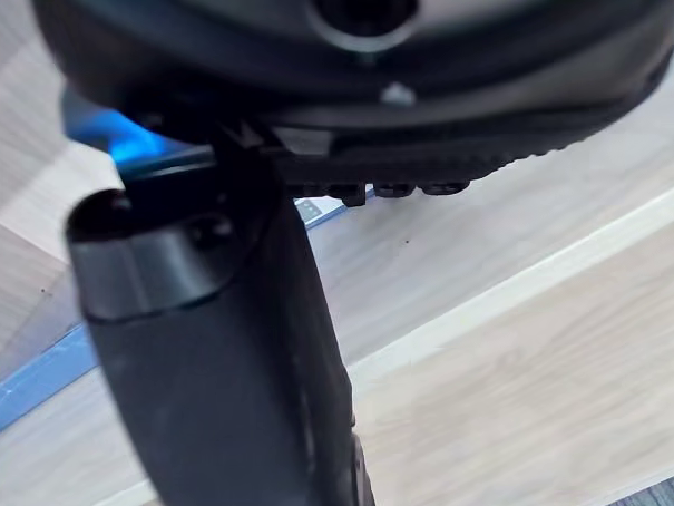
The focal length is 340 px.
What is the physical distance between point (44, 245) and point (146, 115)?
0.606 m

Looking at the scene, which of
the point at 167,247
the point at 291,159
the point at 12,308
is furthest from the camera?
the point at 12,308

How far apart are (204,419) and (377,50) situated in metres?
0.054

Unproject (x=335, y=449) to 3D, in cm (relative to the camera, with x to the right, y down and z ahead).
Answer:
(0.0, 3.8, 6.3)

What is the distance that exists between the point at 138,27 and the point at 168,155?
0.017m

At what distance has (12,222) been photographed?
475 mm

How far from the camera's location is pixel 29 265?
1.467ft

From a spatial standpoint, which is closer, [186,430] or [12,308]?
[186,430]

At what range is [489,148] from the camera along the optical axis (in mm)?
56

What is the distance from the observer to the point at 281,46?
4.0 cm

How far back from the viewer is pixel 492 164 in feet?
0.209

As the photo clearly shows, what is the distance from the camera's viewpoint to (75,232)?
0.146 ft

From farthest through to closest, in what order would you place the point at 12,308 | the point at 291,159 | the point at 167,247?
the point at 12,308
the point at 291,159
the point at 167,247

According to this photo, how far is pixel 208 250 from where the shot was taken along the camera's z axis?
0.141ft

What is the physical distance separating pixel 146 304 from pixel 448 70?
0.160ft

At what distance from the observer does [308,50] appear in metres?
0.041

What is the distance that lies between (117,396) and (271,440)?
2.2 centimetres

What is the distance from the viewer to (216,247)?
0.043 meters

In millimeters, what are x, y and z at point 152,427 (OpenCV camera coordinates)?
(-26, 25, 48)

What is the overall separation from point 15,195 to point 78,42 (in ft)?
1.885

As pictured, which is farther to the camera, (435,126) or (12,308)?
(12,308)

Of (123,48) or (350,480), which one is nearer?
(123,48)

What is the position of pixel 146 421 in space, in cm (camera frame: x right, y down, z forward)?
(-2.7, 2.4, 4.8)
